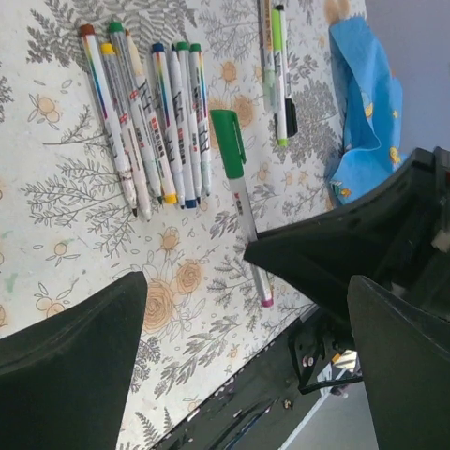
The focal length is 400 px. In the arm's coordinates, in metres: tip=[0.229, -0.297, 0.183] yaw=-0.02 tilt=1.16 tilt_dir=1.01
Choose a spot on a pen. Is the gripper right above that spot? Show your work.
Pen: at (85, 30)
Spot straight below the gripper: (46, 262)
Offset right in the image ≈ 0.017 m
Offset up in the image ≈ 0.156 m
Image right, in the arm's axes = (cos(yaw), sin(yaw)) = (cos(-0.02), sin(-0.02)) = (1.000, -0.020)
Image up, in the arm's axes = (-sin(yaw), cos(yaw)) = (0.020, 1.000)
Move = offset right * image right + offset up * image up = 0.017 * (1.000, -0.020) + 0.156 * (0.020, 1.000) = (0.020, 0.156) m
Target = tip + move = (0.229, -0.297) + (0.020, 0.156) = (0.249, -0.141) m
Length of the move = sqrt(0.020^2 + 0.156^2) = 0.157 m
Lined up (within 0.02 m)? 0.157 >= 0.02, so no
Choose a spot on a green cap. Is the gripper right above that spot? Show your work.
Green cap: at (232, 161)
Spot straight below the gripper: (46, 262)
Offset right in the image ≈ 0.060 m
Offset up in the image ≈ 0.062 m
Image right, in the arm's axes = (cos(yaw), sin(yaw)) = (cos(-0.02), sin(-0.02)) = (1.000, -0.020)
Image up, in the arm's axes = (-sin(yaw), cos(yaw)) = (0.020, 1.000)
Move = offset right * image right + offset up * image up = 0.060 * (1.000, -0.020) + 0.062 * (0.020, 1.000) = (0.061, 0.061) m
Target = tip + move = (0.229, -0.297) + (0.061, 0.061) = (0.290, -0.236) m
Length of the move = sqrt(0.061^2 + 0.061^2) = 0.086 m
Lined up (within 0.02 m)? 0.086 >= 0.02, so no
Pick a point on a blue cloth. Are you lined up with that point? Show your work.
Blue cloth: at (373, 158)
Spot straight below the gripper: (46, 262)
Offset right in the image ≈ 0.397 m
Offset up in the image ≈ 0.126 m
Image right, in the arm's axes = (cos(yaw), sin(yaw)) = (cos(-0.02), sin(-0.02)) = (1.000, -0.020)
Image up, in the arm's axes = (-sin(yaw), cos(yaw)) = (0.020, 1.000)
Move = offset right * image right + offset up * image up = 0.397 * (1.000, -0.020) + 0.126 * (0.020, 1.000) = (0.400, 0.118) m
Target = tip + move = (0.229, -0.297) + (0.400, 0.118) = (0.629, -0.179) m
Length of the move = sqrt(0.400^2 + 0.118^2) = 0.417 m
Lined up (within 0.02 m)? 0.417 >= 0.02, so no
